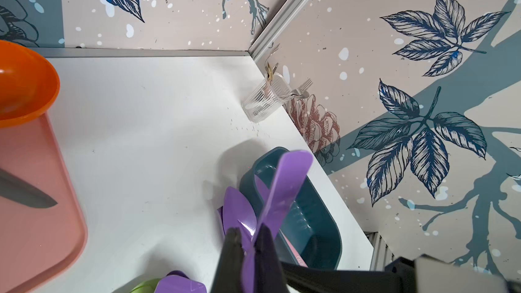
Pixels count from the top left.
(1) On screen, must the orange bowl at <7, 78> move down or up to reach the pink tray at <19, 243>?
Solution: Down
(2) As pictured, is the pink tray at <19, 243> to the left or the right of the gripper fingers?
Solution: Left
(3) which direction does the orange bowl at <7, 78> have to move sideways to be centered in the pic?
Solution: Right
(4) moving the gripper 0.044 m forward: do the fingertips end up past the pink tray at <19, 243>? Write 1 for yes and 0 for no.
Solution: 0
